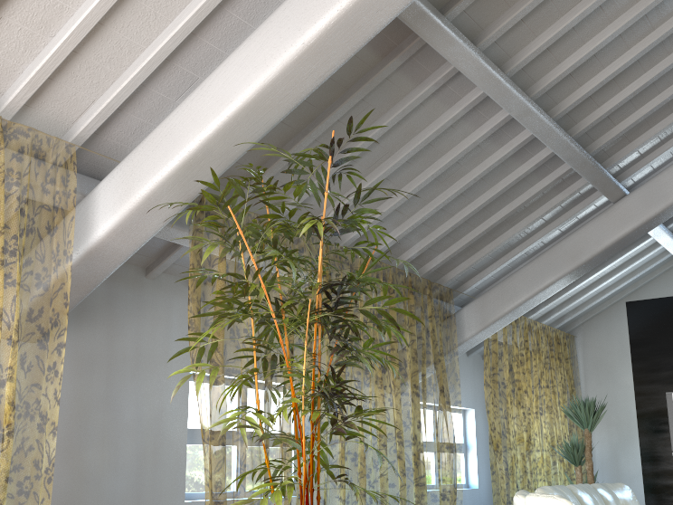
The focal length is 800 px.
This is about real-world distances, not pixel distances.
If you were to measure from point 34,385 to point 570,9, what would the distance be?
6.89m

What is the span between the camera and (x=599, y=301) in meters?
10.1

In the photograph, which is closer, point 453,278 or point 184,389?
point 184,389

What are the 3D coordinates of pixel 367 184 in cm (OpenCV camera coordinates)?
(22, -49, 580)

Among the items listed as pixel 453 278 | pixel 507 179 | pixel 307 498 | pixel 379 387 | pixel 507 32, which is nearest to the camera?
pixel 307 498

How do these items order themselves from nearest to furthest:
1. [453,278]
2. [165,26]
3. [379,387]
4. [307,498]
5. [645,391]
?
[307,498], [165,26], [453,278], [645,391], [379,387]

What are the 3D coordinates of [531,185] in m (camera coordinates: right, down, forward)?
(1.67, -0.58, 6.89)

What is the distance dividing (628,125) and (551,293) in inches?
69.6

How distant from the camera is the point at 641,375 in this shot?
8.25 meters

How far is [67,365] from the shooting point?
5.04m

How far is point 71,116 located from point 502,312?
461 cm

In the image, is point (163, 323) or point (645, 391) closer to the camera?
point (163, 323)

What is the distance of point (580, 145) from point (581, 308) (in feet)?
12.4

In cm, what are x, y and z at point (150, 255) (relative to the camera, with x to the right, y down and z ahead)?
(-130, 2, 560)

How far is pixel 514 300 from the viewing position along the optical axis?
751 centimetres

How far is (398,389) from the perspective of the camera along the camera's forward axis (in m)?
13.1

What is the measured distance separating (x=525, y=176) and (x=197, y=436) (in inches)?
133

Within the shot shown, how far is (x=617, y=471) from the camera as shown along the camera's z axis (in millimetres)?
9769

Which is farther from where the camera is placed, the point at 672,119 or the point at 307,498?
the point at 672,119

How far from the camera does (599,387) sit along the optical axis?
10.1 meters

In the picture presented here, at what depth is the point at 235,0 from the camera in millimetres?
4077

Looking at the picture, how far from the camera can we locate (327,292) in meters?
3.65

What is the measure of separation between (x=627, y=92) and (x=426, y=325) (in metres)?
6.35
